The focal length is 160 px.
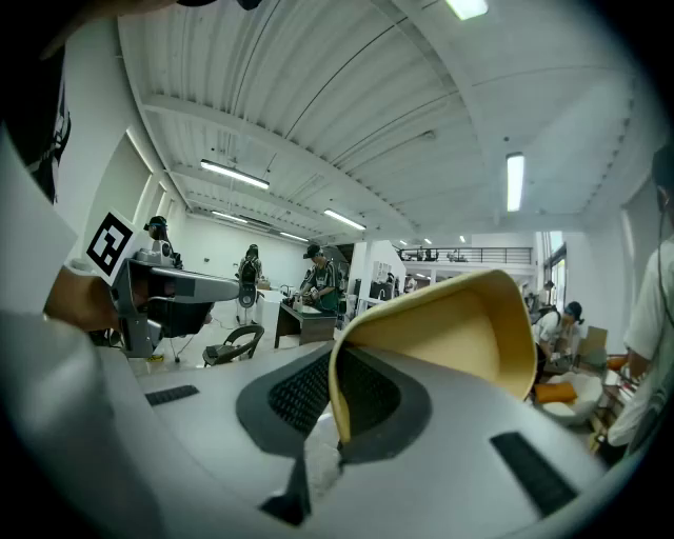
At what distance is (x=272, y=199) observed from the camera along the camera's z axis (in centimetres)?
334.4

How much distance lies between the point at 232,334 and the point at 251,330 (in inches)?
8.48

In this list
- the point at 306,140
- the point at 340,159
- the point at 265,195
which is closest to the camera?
the point at 306,140

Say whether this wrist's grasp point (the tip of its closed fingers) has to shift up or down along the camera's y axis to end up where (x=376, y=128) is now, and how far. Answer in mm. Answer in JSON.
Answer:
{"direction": "up", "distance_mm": 1537}

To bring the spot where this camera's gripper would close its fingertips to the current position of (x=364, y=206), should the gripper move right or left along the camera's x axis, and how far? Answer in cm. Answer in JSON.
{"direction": "right", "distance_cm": 55.9}

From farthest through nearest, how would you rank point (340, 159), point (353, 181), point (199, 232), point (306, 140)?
point (199, 232)
point (353, 181)
point (340, 159)
point (306, 140)

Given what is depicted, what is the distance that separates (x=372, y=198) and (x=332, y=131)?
1415mm

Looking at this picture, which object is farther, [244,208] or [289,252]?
[289,252]

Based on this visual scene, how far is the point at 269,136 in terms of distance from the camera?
5.062 ft

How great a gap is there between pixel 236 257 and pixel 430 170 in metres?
6.02

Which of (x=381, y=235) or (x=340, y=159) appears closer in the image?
(x=340, y=159)

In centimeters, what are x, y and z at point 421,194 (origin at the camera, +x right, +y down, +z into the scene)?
(139.6, -123.9, 239.3)

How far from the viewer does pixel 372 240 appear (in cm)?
473.7

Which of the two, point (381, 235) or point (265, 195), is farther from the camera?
point (381, 235)

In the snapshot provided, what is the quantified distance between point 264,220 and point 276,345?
407.0 centimetres

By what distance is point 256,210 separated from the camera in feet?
14.64

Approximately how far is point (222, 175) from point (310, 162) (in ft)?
7.25

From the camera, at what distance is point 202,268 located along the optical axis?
4.63 meters

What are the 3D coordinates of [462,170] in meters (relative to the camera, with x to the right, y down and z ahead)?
(1.615, -1.274, 1.585)

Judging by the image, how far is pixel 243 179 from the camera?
6.962 feet

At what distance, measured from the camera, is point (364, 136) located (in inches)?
59.46

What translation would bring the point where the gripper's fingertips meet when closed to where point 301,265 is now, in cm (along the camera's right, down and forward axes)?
(-146.1, -11.0, 602.8)

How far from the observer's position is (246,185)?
9.614ft

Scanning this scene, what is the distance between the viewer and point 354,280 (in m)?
5.39

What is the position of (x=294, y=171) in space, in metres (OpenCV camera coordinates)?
(-0.756, -1.622, 2.399)

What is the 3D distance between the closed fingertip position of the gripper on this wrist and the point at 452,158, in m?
2.38

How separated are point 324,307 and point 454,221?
10.611 feet
